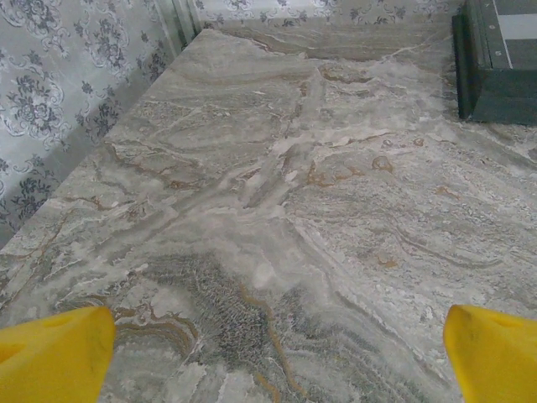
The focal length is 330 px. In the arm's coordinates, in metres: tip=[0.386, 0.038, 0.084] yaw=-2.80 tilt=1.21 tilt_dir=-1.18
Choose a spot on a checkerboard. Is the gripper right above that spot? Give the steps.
Checkerboard: pixel (496, 64)
Where the gripper would land: (294, 388)
Gap right in the image: about 0.137 m
Gap up in the image: about 0.169 m
Image right, in the arm's axes = (cos(yaw), sin(yaw)) = (cos(-2.80), sin(-2.80)) = (-0.942, -0.335)
Image up, in the arm's axes = (-sin(yaw), cos(yaw)) = (0.335, -0.942)
Move = gap right * image right + gap up * image up = 0.137 * (-0.942, -0.335) + 0.169 * (0.335, -0.942) = (-0.072, -0.205) m
Goal = tip + move = (0.386, 0.038) + (-0.072, -0.205) = (0.314, -0.167) m
Distance to move = sqrt((-0.072)^2 + (-0.205)^2) = 0.217 m
Lined up (within 0.02 m)? 0.217 >= 0.02, so no
